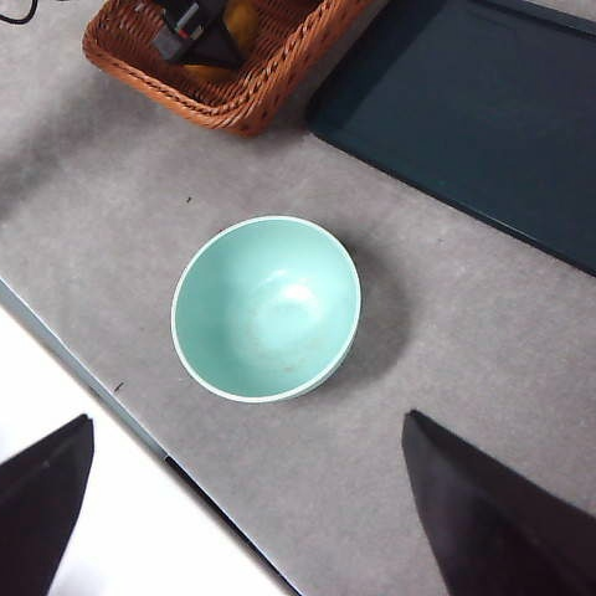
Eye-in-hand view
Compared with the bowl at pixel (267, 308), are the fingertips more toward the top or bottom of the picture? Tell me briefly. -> The fingertips are closer to the bottom edge than the bowl at pixel (267, 308).
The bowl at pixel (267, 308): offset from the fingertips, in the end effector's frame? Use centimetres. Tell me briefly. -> Go 1.3 centimetres right, 7.8 centimetres down and 25.8 centimetres forward.
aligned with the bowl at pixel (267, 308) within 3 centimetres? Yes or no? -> No.
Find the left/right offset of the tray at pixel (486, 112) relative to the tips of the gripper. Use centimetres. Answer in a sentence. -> To line the gripper up with the tray at pixel (486, 112), it needs to move 16.5 centimetres right.
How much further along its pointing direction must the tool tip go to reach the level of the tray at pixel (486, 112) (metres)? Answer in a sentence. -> Only counting the approach direction, the tray at pixel (486, 112) is forward of the fingertip plane by 0.307 metres.
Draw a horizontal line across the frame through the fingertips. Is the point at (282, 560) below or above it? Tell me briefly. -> In the frame, the point at (282, 560) is below the fingertips.
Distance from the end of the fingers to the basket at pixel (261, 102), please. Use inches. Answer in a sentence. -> The gap between the jaw tips and the basket at pixel (261, 102) is about 12.4 inches.
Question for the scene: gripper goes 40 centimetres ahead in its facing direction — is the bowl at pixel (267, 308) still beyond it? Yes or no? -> No.
